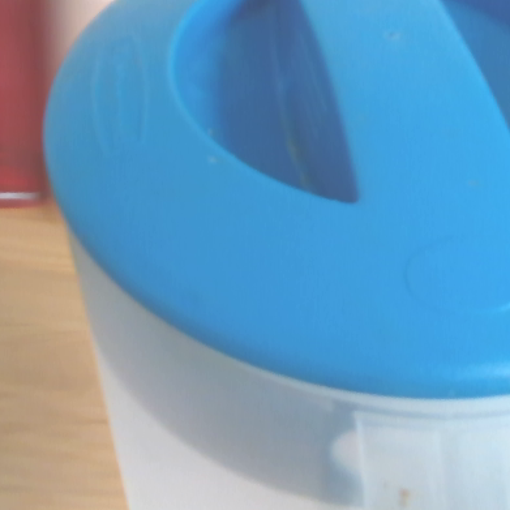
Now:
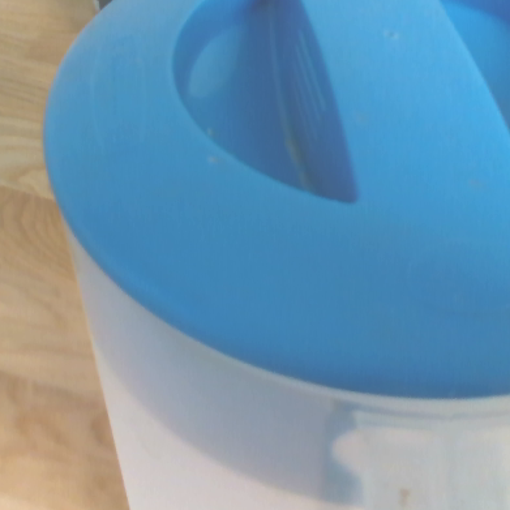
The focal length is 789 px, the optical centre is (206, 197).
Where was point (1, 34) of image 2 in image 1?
out of view
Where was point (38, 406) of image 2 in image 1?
out of view
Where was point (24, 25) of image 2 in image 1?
out of view
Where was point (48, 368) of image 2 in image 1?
out of view
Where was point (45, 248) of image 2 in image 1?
out of view
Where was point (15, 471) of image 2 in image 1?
out of view
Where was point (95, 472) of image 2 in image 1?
out of view
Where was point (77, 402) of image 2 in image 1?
out of view
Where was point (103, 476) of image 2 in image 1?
out of view
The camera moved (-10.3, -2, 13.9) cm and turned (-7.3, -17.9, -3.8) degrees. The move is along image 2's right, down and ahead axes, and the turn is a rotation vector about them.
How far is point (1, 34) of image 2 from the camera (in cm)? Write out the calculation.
Match in image 1: out of view, so can't triangulate
Estimated depth ≈ 50.6 cm
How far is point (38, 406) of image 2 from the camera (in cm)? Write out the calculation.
Match in image 1: out of view, so can't triangulate
Estimated depth ≈ 35.5 cm
